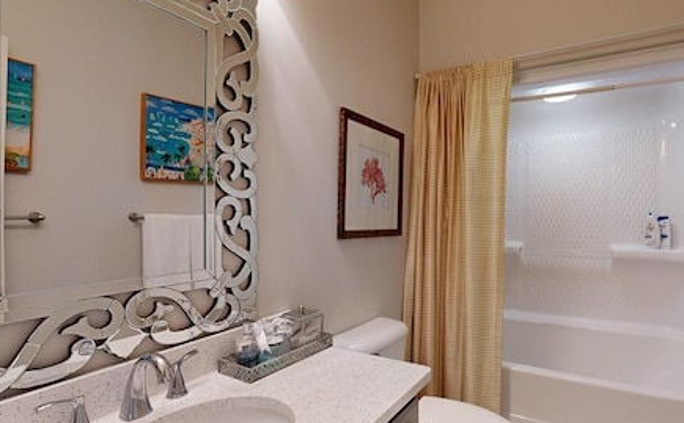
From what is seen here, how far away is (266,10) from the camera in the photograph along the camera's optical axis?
1.37 metres

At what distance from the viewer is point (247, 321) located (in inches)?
50.2

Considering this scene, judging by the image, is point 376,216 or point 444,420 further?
point 376,216

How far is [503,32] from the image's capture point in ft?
6.71

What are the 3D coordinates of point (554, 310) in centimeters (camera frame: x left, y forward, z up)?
(-158, 272, -73)

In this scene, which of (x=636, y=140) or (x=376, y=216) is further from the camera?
(x=636, y=140)

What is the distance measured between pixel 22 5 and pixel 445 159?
177cm

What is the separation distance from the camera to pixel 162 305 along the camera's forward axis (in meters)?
1.09

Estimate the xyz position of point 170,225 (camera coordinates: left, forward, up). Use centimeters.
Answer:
(45, 112, -4)

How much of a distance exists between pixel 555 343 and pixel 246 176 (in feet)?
8.27

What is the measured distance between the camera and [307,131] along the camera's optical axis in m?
1.55

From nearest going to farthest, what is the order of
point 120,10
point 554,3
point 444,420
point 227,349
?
1. point 120,10
2. point 227,349
3. point 444,420
4. point 554,3

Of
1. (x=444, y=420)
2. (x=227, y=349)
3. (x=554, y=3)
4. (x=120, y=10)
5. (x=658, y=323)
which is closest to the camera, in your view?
(x=120, y=10)

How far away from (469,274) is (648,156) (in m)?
1.59

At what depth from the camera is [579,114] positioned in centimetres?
265

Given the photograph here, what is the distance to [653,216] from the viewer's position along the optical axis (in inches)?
93.0

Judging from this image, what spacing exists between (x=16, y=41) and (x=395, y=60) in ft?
5.37

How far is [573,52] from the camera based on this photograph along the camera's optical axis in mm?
1838

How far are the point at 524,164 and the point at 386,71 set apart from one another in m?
1.55

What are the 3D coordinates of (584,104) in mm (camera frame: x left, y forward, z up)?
(-1740, 2605, 763)

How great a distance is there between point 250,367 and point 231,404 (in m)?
0.14

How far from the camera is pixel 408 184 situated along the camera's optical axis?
2.22m

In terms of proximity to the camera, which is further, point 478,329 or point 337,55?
point 478,329
